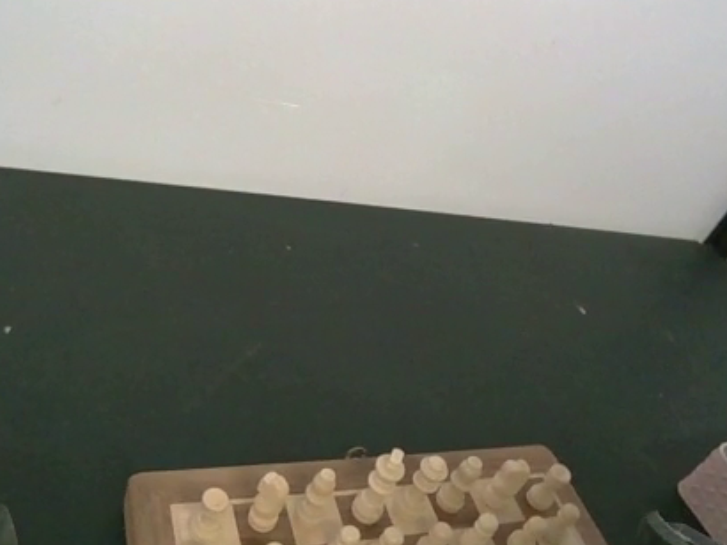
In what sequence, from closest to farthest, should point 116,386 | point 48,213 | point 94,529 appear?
point 94,529
point 116,386
point 48,213

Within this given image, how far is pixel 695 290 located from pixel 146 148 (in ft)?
2.047

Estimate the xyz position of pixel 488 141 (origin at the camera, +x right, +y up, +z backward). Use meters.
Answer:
(0.131, 0.138, -0.756)

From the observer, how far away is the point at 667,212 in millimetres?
916

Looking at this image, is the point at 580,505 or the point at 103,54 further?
the point at 103,54

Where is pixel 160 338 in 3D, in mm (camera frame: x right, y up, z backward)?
(-144, -47, -484)

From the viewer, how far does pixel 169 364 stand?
1.532 ft

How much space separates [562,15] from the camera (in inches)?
26.90

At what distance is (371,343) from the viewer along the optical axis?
555 mm

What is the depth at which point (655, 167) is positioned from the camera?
856mm

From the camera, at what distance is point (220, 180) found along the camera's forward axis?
27.02 inches

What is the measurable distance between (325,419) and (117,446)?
0.141 meters

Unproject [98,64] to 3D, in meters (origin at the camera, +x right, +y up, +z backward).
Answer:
(-0.222, 0.173, -0.579)

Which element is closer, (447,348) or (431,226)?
(447,348)

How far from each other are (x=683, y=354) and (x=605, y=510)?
262mm

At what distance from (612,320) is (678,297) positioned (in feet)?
0.434

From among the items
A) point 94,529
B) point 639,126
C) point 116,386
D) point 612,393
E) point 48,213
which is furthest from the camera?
point 639,126

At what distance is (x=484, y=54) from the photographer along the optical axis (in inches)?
26.99

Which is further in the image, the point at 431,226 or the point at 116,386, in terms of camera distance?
the point at 431,226

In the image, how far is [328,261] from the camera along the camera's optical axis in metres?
0.623

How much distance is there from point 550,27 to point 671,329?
326 millimetres

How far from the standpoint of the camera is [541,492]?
43.8cm

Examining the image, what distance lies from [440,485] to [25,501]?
240 mm
